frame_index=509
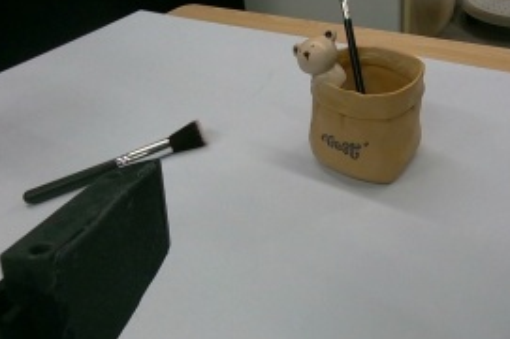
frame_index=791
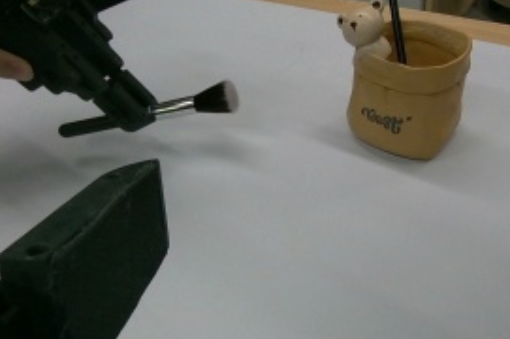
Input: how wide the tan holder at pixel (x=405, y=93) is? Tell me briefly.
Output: The width of the tan holder at pixel (x=405, y=93) is 7.3 cm.
